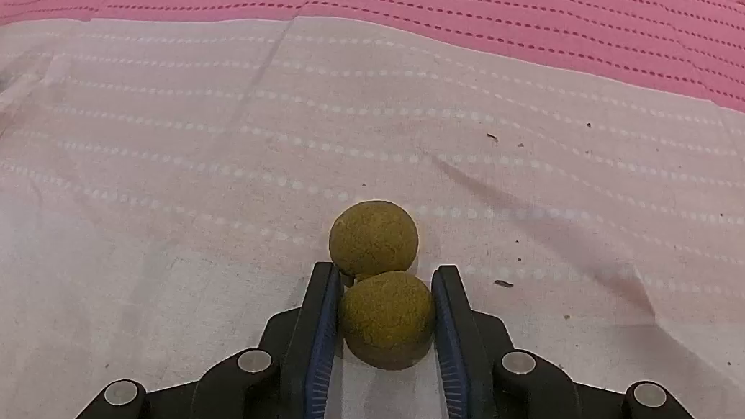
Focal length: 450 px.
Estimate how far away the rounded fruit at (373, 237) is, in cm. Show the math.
True size ≈ 2.5 cm
Edge pixels: (329, 245), (417, 231)
Apparent size = √((417 - 329)² + (245 - 231)²) = 89 px
Depth = focal length × true size / apparent size = 450 × 2.5 / 89 = 12.6 cm
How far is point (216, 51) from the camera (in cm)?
20.4
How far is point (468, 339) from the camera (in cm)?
8.8
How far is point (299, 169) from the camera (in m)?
0.16
